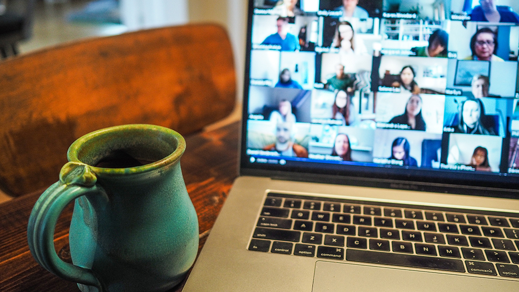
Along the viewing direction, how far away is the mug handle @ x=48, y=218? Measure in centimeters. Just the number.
36.8
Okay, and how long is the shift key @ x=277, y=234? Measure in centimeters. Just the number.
4.0
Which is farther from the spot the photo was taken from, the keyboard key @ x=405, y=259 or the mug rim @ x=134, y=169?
keyboard key
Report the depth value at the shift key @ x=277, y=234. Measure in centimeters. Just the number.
49.6
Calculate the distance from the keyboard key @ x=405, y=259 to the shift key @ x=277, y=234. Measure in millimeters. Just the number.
108
